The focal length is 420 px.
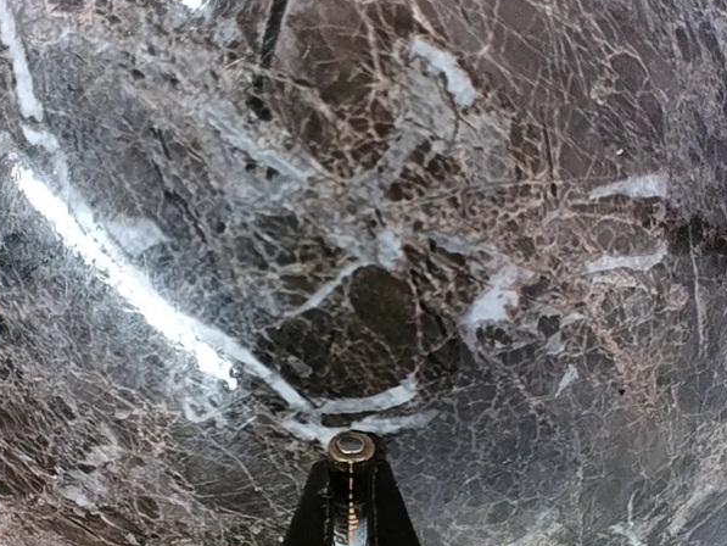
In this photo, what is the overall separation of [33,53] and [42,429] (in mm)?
101

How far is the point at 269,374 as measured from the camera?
86 millimetres

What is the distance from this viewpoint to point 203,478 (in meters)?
0.096

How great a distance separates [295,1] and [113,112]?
41 millimetres

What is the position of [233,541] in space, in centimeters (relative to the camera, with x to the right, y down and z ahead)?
(-3.9, 8.3, 10.6)

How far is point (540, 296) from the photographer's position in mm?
84

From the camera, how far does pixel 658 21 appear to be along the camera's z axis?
0.065 metres

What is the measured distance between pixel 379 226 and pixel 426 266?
0.48 inches

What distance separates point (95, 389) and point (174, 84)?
74 millimetres

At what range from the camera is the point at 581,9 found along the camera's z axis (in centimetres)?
6.5

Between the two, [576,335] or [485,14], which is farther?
[576,335]

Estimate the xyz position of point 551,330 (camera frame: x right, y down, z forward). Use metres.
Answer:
(0.042, 0.013, 0.087)

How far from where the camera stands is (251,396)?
88 mm

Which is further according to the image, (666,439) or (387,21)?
(666,439)

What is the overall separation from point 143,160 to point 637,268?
109mm

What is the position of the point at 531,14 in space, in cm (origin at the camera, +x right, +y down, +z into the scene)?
(3.3, -4.9, 6.5)

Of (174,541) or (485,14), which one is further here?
(174,541)

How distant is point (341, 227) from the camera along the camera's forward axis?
77 mm

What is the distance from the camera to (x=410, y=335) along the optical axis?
8.5cm

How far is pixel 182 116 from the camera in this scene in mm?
69

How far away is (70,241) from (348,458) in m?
0.077
